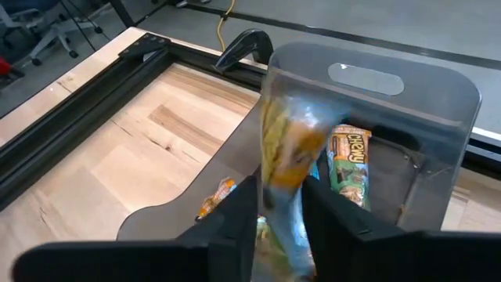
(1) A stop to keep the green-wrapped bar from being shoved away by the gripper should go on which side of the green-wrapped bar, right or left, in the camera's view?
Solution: Right.
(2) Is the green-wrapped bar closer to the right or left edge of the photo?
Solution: Right.
